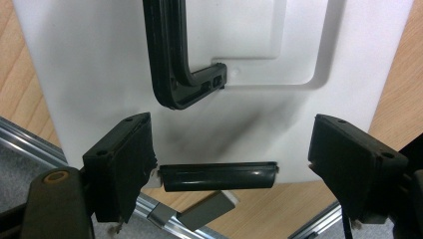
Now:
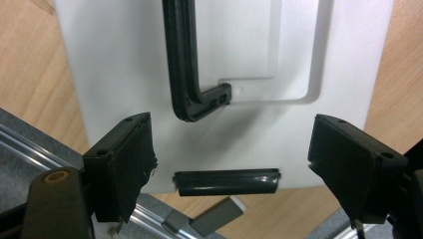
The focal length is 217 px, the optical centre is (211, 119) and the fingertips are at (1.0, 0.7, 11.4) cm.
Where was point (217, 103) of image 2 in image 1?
[210, 86]
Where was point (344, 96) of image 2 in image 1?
[355, 81]
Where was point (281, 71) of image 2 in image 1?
[286, 50]
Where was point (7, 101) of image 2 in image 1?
out of view
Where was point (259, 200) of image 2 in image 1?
[252, 193]
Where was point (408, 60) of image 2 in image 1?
[422, 43]
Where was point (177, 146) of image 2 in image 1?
[161, 138]
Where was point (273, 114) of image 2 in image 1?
[274, 100]
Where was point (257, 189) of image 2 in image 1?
[253, 184]
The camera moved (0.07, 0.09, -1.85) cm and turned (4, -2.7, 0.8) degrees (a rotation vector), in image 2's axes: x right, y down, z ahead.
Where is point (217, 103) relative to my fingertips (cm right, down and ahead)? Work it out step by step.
In image 1: (210, 86)
Lens distortion: small
Corrected for the turn = (210, 86) rotated by (-4, 2.7, -0.8) degrees = (220, 101)
Shift in x = 220 - 217 = 3 px, too small to triangulate
Depth by eye ~ 11.0 cm
Right of the camera = (x - centre x) * depth / focal length = (217 - 211) * 11.0 / 217 = 0.3 cm
Down from the camera = (y - centre y) * depth / focal length = (103 - 119) * 11.0 / 217 = -0.8 cm
Offset = (right, down, depth) - fingertips = (0.3, -0.8, 11.0) - (1.0, 0.7, 11.4) = (-0.7, -1.5, -0.4) cm
Is that point where the fingertips would close? maybe
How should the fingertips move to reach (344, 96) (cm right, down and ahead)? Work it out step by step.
In image 1: (355, 81)
Lens distortion: small
Corrected for the turn = (355, 81) rotated by (-4, 2.7, -0.8) degrees = (368, 93)
Shift in x = 368 - 344 = 24 px
Pixels from centre = 368 - 211 = 157 px
Depth = (focal length * move right - pixels from centre * move ahead) / shift = (217 * 0.07 - 157 * (-1.85)) / 24 = (15.19 - (-290.45)) / 24 = 305.64 / 24 = 12.7 cm
Right of the camera = (x - centre x) * depth / focal length = (344 - 211) * 12.7 / 217 = 7.8 cm
Down from the camera = (y - centre y) * depth / focal length = (96 - 119) * 12.7 / 217 = -1.3 cm
Offset = (right, down, depth) - fingertips = (7.8, -1.3, 12.7) - (1.0, 0.7, 11.4) = (6.8, -2.0, 1.3) cm
Is that point where the fingertips would close? no
